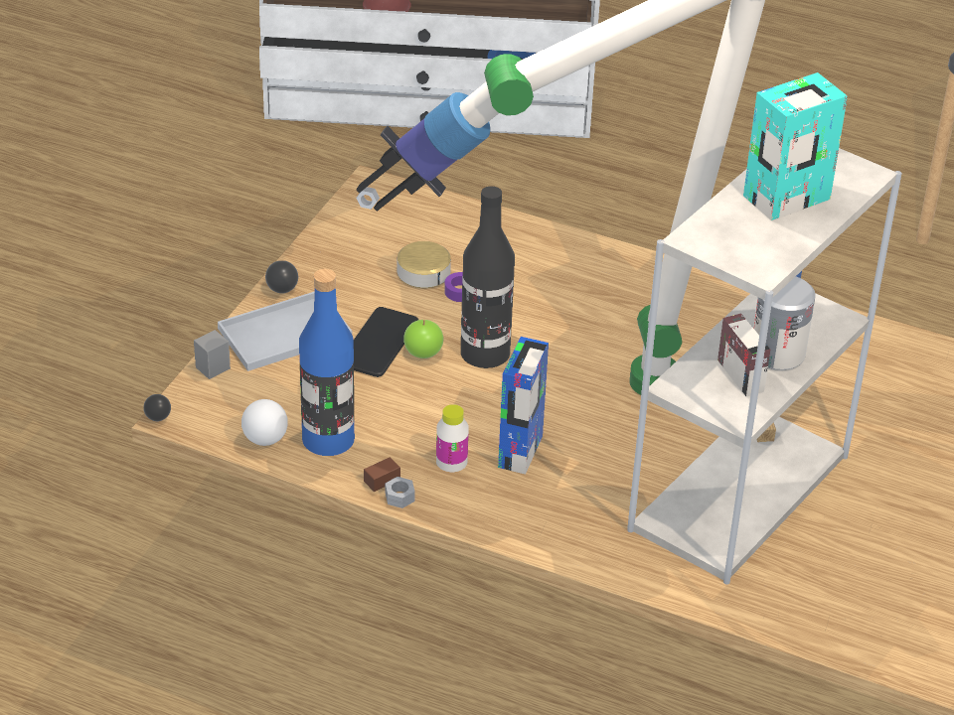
In three-dimensional space, how far apart are the spot at pixel (x=839, y=331) and the box at pixel (x=741, y=353), in m? Just the number. 0.20
Compute the depth of the can at pixel (x=788, y=324) in camera coordinates. (in m) Just the number. 2.83
I want to know how far the spot at pixel (x=40, y=713) is from the camera. (in m) Just the number. 3.61
Range to the ball at pixel (x=264, y=422), in m? Just the number. 3.09
i need the depth for the box at pixel (x=741, y=353)
(in m) Just the number. 2.83
Depth estimate for the spot at pixel (x=744, y=348), please. (in m) Just the number. 2.81
Calculate the distance from the ball at pixel (x=264, y=422) to the can at pixel (x=788, y=324). (in m) Just the number. 0.77
Work out which of the spot at pixel (x=707, y=655) and the bottle at pixel (x=452, y=439) is closer to the camera. bottle at pixel (x=452, y=439)
